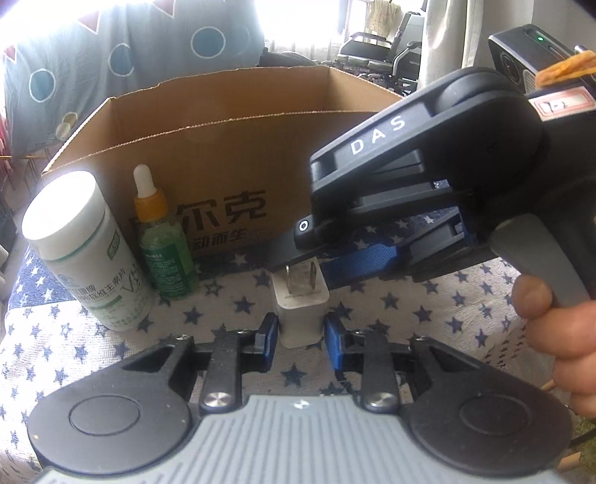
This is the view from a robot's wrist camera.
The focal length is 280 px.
Operator: Which is the far one, the spot at pixel x=186, y=84 or the spot at pixel x=109, y=174?
Robot: spot at pixel x=186, y=84
Operator: What is the depth value of the spot at pixel x=135, y=51 in cm? Leave out the unit.
Robot: 108.5
Operator: Find the depth of the spot at pixel x=69, y=278. In cm, please. Leave out the unit.
Robot: 11.1
Operator: What's the camera's distance to the spot at pixel x=297, y=118 in cm? Leave out the unit.
Robot: 16.6
Operator: Find out if the spot at pixel x=143, y=300 is farther than 7.5 cm from the camera
Robot: Yes.
